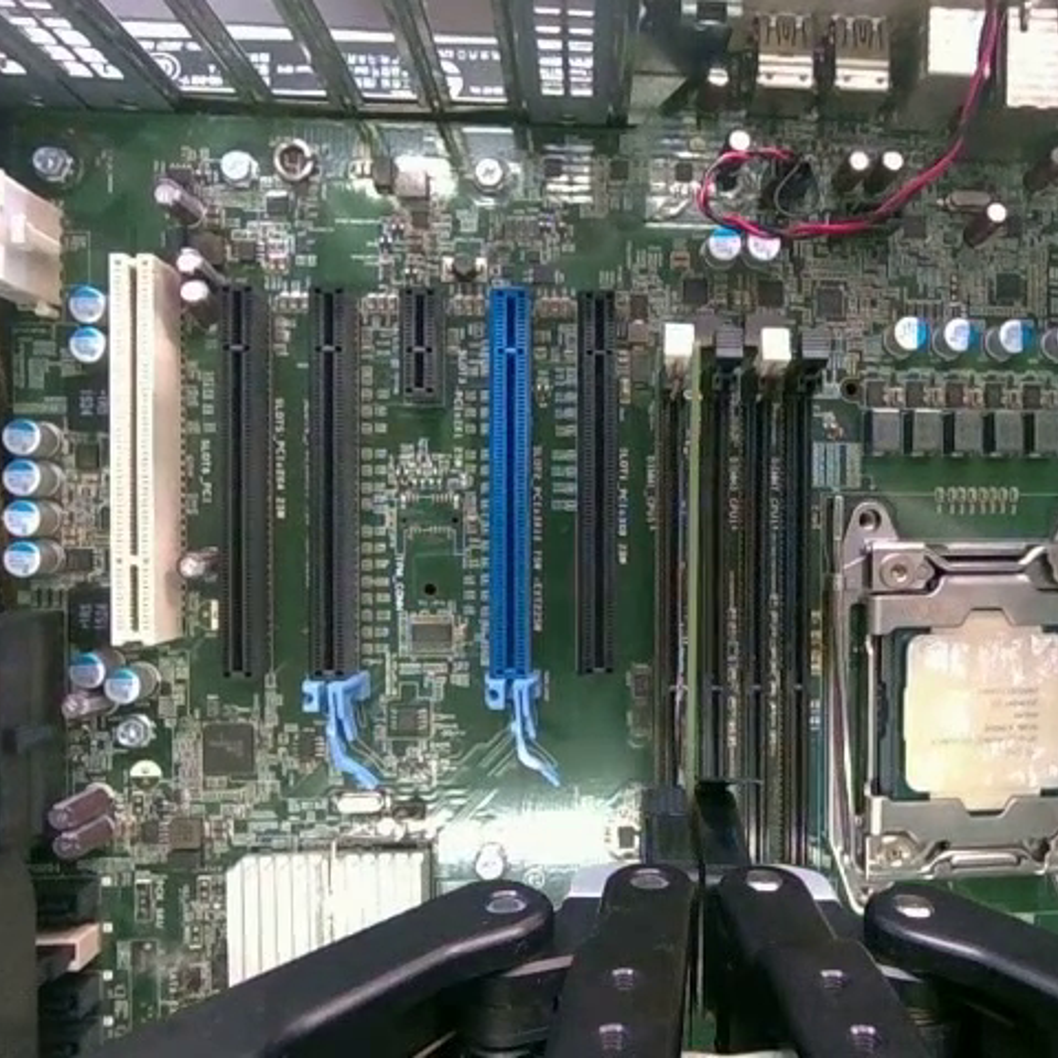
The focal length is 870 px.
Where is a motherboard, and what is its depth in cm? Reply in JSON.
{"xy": [479, 494], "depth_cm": 21.0}
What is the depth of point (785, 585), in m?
0.21
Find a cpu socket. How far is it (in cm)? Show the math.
Position in the image: (977, 721)
Edge pixels: (977, 874), (983, 541)
Size in pixels = √((983 - 977)² + (874 - 541)²) = 333 px
Real size ≈ 8.3 cm
Depth = focal length × real size / size in pixels = 870 × 8.3 / 333 = 21.7 cm
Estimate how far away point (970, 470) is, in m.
0.22
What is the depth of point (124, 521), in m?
0.19
